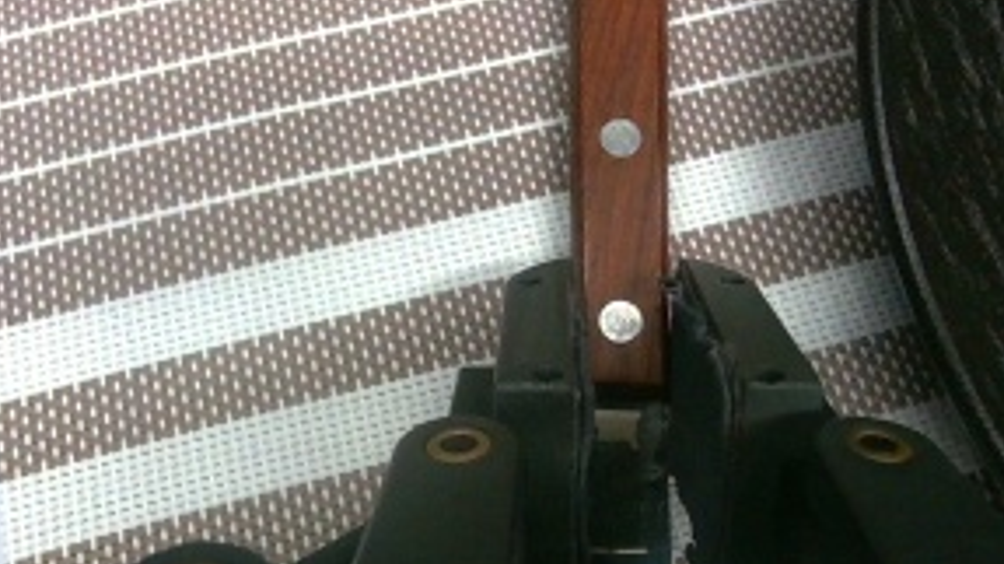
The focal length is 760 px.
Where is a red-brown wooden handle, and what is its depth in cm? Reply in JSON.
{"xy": [627, 47], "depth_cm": 9.8}
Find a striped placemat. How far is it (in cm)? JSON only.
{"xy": [267, 54], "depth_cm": 12.7}
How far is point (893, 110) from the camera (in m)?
0.098
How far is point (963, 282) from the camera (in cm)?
9.5
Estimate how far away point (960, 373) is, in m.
0.090
